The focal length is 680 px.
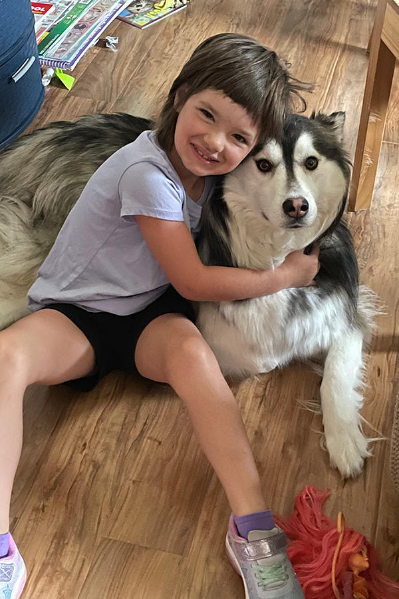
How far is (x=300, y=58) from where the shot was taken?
9.46ft

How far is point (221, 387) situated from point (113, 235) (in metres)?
0.41

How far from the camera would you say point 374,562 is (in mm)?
1310

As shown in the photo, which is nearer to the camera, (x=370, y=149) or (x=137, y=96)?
(x=370, y=149)

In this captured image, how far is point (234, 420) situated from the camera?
138 cm

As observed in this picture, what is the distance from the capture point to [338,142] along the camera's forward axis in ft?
4.79

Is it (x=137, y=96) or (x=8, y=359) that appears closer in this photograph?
(x=8, y=359)

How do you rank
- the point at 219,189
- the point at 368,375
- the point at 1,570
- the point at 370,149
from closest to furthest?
the point at 1,570
the point at 219,189
the point at 368,375
the point at 370,149

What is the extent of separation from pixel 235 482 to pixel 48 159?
3.53 feet

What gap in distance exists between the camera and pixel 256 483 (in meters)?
1.34

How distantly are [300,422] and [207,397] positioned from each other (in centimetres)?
34

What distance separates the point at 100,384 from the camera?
1.69 metres

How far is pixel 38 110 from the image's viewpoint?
2.53 m

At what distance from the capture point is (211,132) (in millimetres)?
1327

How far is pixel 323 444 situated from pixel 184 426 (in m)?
0.32

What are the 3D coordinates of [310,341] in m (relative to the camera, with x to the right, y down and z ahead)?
(0.26, 0.10, 1.63)

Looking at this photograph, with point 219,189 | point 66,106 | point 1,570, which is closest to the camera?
point 1,570

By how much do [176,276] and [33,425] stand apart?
20.2 inches

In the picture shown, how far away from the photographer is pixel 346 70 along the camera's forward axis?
9.28 feet

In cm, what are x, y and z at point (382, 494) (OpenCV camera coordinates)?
(39, 42, 146)

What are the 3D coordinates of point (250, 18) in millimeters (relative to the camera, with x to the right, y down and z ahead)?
(234, -1294, 3141)

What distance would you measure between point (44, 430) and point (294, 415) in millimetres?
591
